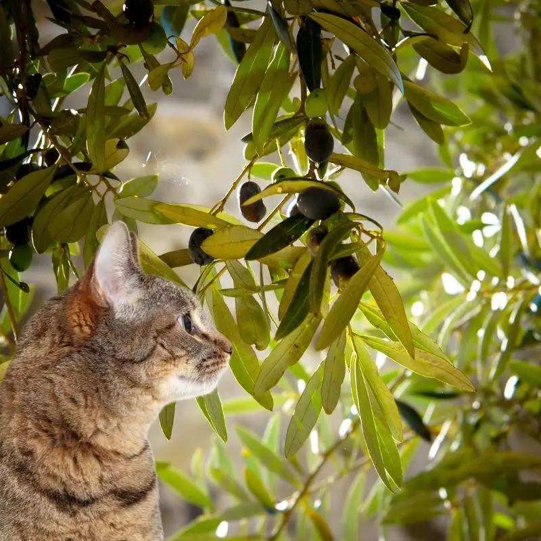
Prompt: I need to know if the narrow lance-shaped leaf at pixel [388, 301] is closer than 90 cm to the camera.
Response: Yes

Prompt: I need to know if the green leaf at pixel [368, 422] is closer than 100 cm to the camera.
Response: Yes

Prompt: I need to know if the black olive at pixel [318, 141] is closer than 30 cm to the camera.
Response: No

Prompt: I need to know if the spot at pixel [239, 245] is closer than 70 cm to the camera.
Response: Yes

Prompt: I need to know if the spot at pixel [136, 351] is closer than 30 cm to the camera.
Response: No

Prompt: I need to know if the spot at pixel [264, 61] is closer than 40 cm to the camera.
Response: No

